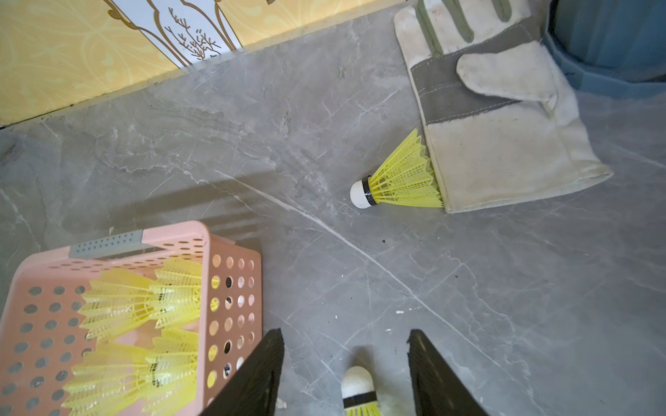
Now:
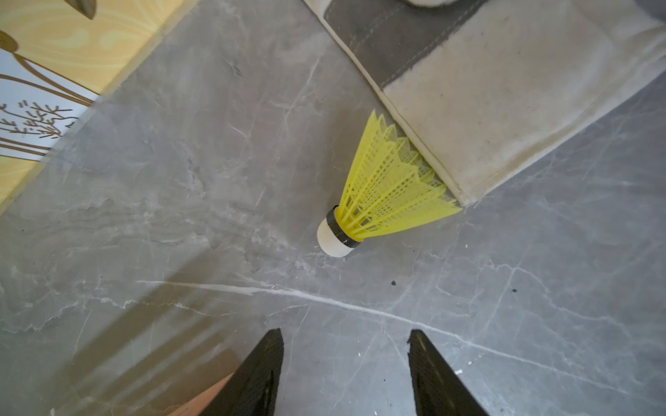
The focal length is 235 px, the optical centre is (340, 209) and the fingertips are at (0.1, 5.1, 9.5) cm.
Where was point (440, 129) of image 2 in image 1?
[451, 162]
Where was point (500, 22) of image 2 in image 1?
[512, 119]
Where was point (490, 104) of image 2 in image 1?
[487, 162]
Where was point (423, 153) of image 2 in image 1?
[435, 171]
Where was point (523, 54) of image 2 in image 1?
[518, 143]
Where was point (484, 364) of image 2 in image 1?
[418, 313]
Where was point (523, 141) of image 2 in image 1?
[496, 190]
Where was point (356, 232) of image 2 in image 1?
[378, 197]
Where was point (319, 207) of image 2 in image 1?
[357, 176]
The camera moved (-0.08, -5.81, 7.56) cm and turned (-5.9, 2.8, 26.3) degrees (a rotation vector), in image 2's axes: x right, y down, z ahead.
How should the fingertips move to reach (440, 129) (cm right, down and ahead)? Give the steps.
In image 1: (451, 162)
Lens distortion: small
Corrected for the turn = (451, 162) rotated by (5.9, -2.8, -26.3) degrees = (403, 95)
Parallax in x = 403 - 440 = -37 px
Pixels from centre = 403 - 340 = 63 px
Depth = (focal length * move right - pixels from centre * move ahead) / parallax = (235 * (-0.08) - 63 * 7.56) / (-37) = (-18.8 - 476.28) / (-37) = -495.08 / (-37) = 13.4 cm
Right of the camera ~ 5.7 cm
Down from the camera ~ -4.3 cm
From the fingertips = (right, down, depth) - fingertips = (5.7, -4.3, 13.4) - (0.1, 5.1, 9.5) = (5.6, -9.4, 3.9) cm
Between the fingers? no
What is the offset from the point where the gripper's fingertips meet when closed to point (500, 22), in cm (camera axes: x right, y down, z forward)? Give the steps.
In image 1: (512, 119)
Lens distortion: small
Corrected for the turn = (512, 119) rotated by (5.9, -2.8, -26.3) degrees = (441, 26)
Parallax in x = 441 - 500 = -59 px
Pixels from centre = 441 - 340 = 101 px
Depth = (focal length * move right - pixels from centre * move ahead) / parallax = (235 * (-0.08) - 101 * 7.56) / (-59) = (-18.8 - 763.56) / (-59) = -782.36 / (-59) = 13.3 cm
Right of the camera ~ 9.1 cm
Down from the camera ~ -10.0 cm
From the fingertips = (right, down, depth) - fingertips = (9.1, -10.0, 13.3) - (0.1, 5.1, 9.5) = (9.0, -15.1, 3.8) cm
Between the fingers? no
